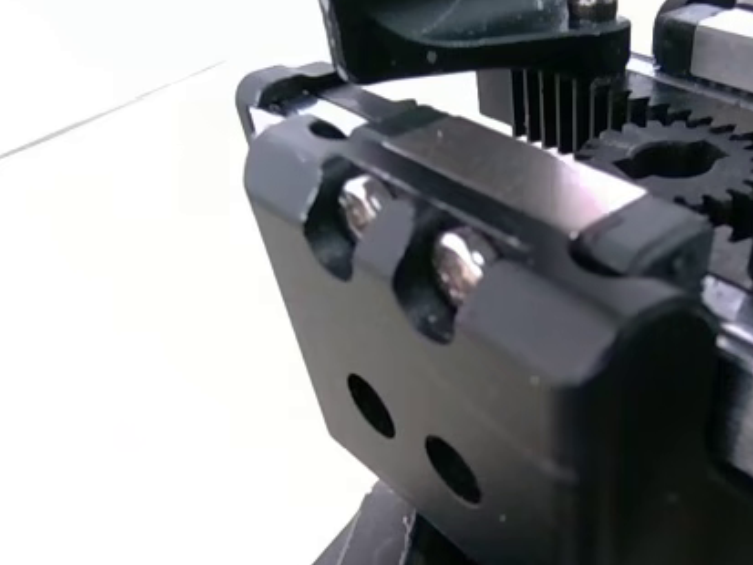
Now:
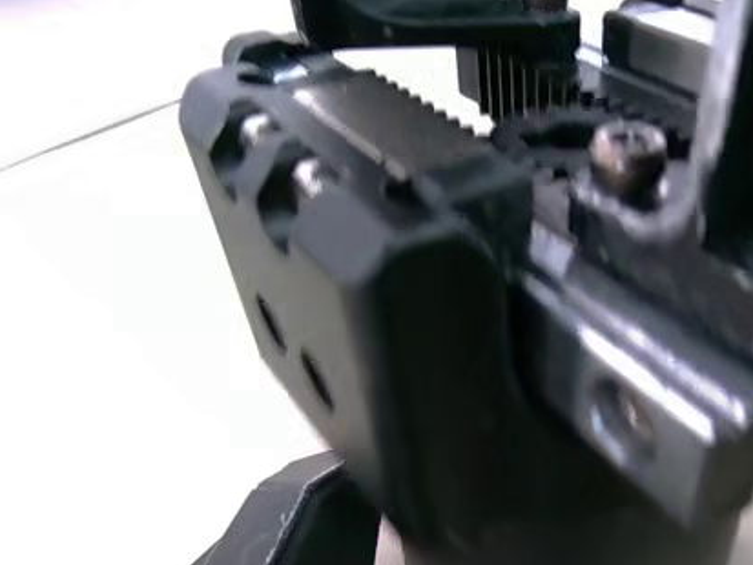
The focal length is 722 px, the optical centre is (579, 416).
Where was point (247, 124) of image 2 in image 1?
moved
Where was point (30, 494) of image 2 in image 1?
out of view
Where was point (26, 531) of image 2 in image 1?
out of view
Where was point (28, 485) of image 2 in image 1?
out of view
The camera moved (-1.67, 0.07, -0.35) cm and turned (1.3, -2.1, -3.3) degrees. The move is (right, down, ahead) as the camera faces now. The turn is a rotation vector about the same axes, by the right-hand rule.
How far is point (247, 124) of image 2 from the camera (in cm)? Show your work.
In image 1: it moved, so can't triangulate
Estimated depth ≈ 6.5 cm
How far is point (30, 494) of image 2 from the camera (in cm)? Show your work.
In image 1: out of view, so can't triangulate
Estimated depth ≈ 11.0 cm
